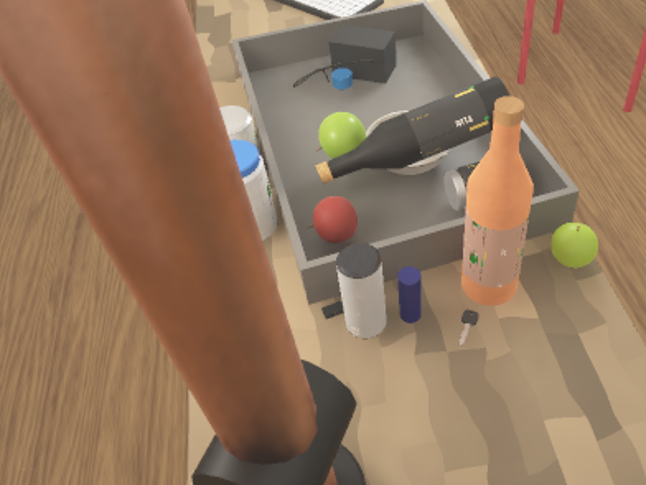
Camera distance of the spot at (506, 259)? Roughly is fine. 0.75 m
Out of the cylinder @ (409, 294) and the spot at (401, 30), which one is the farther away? the spot at (401, 30)
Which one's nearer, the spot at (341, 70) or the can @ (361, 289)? the can @ (361, 289)
